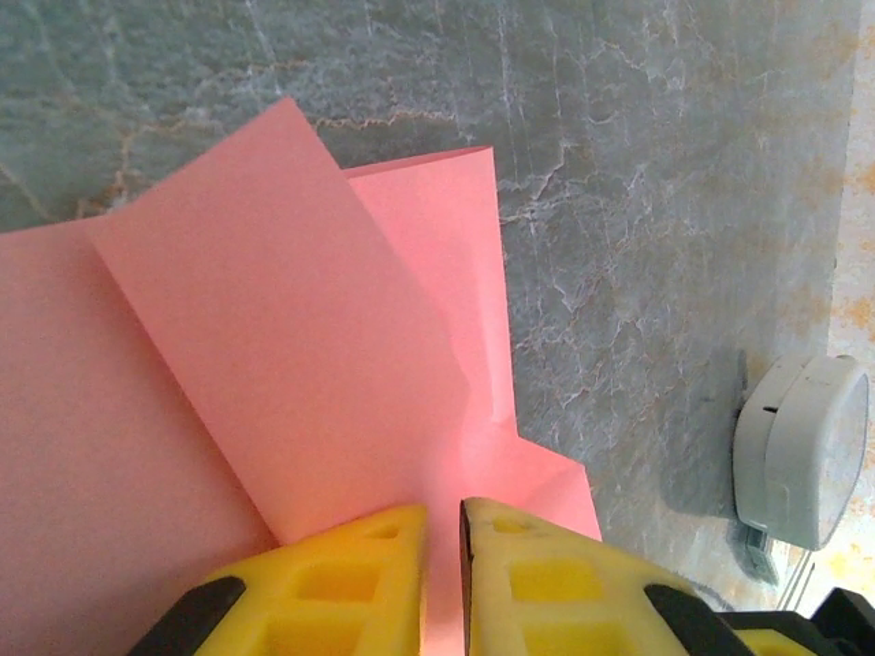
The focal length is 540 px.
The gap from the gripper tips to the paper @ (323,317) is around 2 inches.
